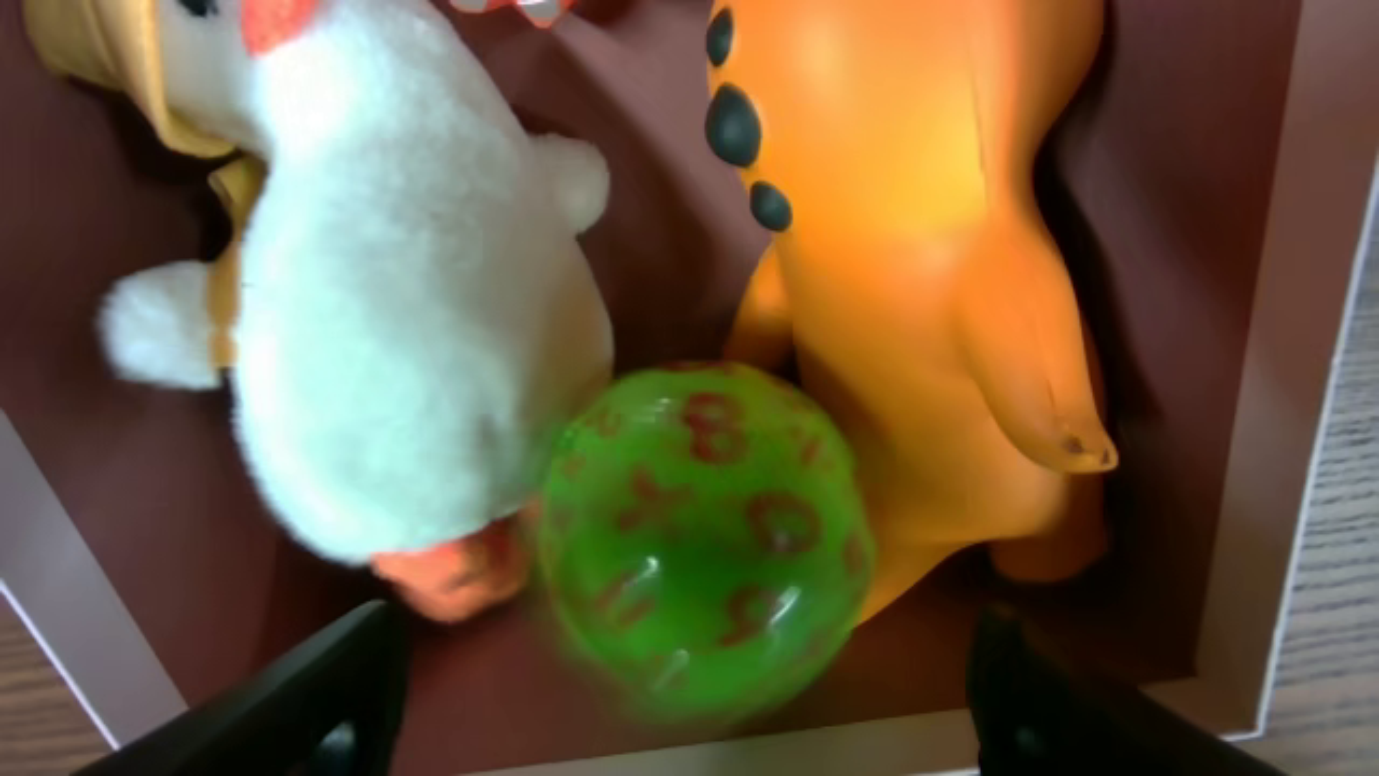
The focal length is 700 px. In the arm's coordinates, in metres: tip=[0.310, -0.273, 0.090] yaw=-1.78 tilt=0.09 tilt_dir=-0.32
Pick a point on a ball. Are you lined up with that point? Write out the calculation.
Ball: at (705, 550)
Spot straight below the gripper: (683, 554)
Error right in the image ≈ 0.003 m
Error up in the image ≈ 0.000 m
Image right, in the arm's axes = (cos(yaw), sin(yaw)) = (cos(-1.78), sin(-1.78)) = (-0.208, -0.978)
Image up, in the arm's axes = (-sin(yaw), cos(yaw)) = (0.978, -0.208)
Move = error right × image right + error up × image up = 0.003 × (-0.208, -0.978) + 0.000 × (0.978, -0.208) = (-0.001, -0.003) m
Target = tip + move = (0.310, -0.273) + (-0.001, -0.003) = (0.309, -0.276) m
Length of the move = √((-0.001)² + (-0.003)²) = 0.003 m
Lined up (within 0.02 m)? 0.003 < 0.02, so yes
